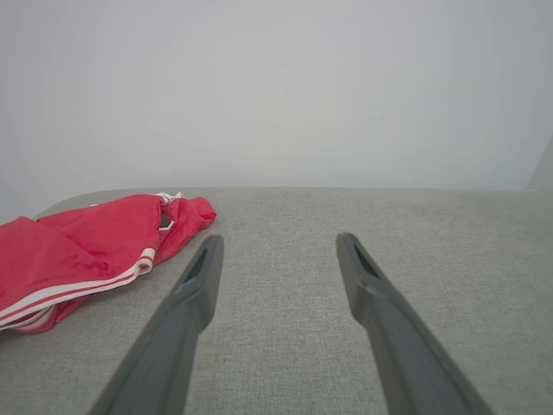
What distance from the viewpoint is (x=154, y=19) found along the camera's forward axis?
46.6 centimetres

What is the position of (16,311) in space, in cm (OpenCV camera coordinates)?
(-19.7, 7.9, 21.1)

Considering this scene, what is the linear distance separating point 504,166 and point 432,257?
1.801ft

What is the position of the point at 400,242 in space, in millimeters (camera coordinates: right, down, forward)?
(143, 40, 328)

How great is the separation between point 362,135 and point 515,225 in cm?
32.7

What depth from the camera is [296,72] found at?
527mm

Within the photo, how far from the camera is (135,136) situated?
1.884 feet

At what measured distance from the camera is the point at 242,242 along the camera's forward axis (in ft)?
1.095

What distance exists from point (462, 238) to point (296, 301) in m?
0.225

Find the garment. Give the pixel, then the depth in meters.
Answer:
(47, 266), 0.233 meters

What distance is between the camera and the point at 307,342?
226 millimetres

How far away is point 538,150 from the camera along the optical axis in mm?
650

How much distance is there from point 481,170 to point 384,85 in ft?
1.127

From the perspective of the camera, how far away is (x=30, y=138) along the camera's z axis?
0.567 m

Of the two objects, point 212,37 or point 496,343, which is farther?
point 212,37

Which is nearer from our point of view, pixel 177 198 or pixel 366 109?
pixel 177 198

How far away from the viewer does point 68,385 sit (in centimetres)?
20.4

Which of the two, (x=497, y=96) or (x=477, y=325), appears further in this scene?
(x=497, y=96)
